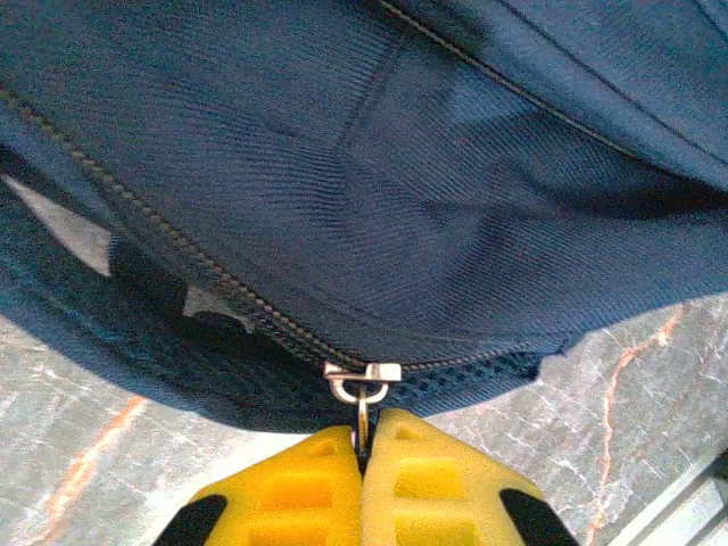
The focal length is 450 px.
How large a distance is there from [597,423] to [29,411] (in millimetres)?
229

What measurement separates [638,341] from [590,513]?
86 millimetres

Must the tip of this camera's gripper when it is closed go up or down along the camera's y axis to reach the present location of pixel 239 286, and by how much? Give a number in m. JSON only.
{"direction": "up", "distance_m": 0.032}

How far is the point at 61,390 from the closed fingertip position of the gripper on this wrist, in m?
0.10

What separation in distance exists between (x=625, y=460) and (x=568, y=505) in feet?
0.12

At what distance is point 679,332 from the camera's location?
0.730 ft

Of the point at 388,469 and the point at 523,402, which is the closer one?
the point at 388,469

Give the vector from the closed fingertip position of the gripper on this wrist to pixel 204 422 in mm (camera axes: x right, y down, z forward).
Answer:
(-54, 16, 59)

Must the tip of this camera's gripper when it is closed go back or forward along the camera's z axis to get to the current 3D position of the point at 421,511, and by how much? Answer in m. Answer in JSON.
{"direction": "back", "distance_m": 0.034}

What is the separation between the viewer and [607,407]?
21.2cm

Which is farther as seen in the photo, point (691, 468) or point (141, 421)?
point (691, 468)

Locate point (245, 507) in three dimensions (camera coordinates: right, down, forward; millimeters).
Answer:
(-16, 32, 61)

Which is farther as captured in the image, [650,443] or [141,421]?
[650,443]

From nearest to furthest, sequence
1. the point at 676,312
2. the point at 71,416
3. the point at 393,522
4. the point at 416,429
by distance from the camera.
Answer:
the point at 393,522 → the point at 416,429 → the point at 71,416 → the point at 676,312

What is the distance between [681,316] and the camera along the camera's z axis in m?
0.22

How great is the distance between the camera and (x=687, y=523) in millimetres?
240

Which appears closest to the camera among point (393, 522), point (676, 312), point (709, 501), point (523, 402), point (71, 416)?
point (393, 522)

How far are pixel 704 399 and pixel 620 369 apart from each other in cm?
6.4

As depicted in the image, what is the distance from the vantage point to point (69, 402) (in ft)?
0.46

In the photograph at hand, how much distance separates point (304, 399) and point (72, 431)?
80 mm

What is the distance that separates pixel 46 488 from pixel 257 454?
65mm

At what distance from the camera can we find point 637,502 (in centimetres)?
22.4

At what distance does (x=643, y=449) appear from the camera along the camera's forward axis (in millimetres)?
222

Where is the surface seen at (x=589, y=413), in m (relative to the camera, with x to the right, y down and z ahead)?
(0.109, 0.066, 0.209)

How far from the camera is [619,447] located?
0.711 feet

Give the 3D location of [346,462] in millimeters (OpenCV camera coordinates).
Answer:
(-2, 31, 73)

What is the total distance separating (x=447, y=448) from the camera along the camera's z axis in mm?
76
